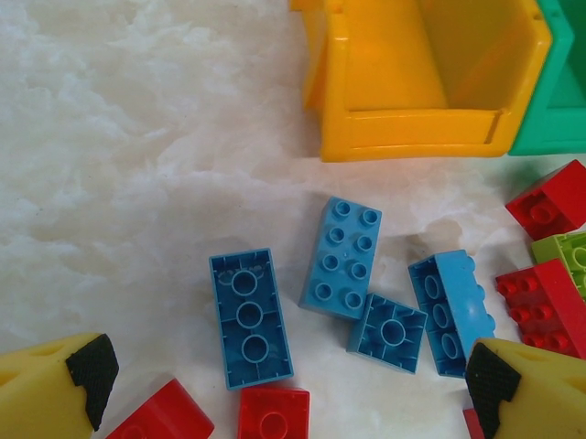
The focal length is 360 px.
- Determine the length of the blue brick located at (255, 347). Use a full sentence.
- Based on the photo, the length of the blue brick located at (255, 347) is estimated at 6.3 centimetres.
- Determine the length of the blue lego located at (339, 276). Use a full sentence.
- Based on the photo, the length of the blue lego located at (339, 276) is estimated at 6.4 centimetres.
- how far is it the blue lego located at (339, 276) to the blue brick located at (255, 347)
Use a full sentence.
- The segment joining the blue lego located at (339, 276) and the blue brick located at (255, 347) has a length of 5.7 centimetres.
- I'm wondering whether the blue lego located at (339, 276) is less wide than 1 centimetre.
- no
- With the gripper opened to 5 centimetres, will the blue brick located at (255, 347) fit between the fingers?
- yes
